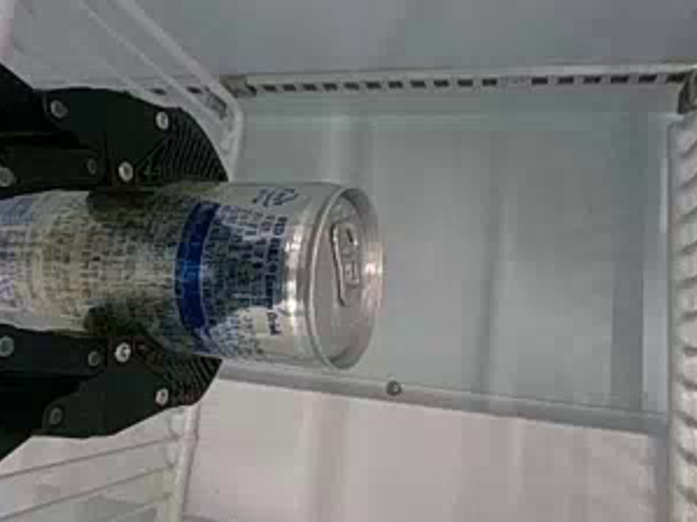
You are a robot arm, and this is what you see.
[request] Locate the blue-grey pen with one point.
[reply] not in this picture
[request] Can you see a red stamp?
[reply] no
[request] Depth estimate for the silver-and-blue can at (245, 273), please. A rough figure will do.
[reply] 13 cm
